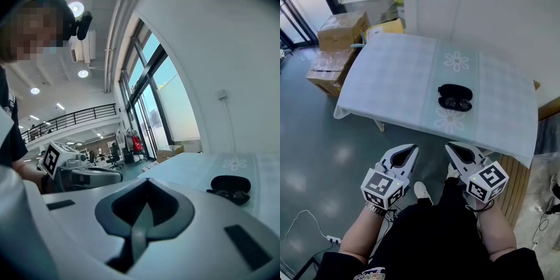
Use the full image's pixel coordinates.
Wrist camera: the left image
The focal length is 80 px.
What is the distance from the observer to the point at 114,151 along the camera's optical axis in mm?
3589

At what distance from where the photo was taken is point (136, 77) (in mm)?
2560

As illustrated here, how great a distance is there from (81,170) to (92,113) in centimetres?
516.4

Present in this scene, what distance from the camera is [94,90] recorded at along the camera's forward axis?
14.226ft

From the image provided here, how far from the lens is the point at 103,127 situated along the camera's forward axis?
15.315 feet

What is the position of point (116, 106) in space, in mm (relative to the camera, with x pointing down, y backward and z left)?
(-2008, -4692, 1459)

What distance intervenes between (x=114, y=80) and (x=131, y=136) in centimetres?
340.3

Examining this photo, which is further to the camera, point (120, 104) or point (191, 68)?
point (120, 104)

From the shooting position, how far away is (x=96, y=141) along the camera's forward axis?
4.54 metres

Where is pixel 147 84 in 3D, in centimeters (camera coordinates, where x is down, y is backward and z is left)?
(-156.0, -202.9, -17.7)

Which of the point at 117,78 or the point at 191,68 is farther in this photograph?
the point at 117,78

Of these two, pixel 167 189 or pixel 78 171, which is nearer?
pixel 167 189

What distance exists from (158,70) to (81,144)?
196.81 inches

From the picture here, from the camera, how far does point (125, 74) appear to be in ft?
10.48

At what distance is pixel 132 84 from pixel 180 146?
123.36 inches

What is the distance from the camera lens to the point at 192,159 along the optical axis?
62.0 centimetres

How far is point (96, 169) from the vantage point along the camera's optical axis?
189 mm
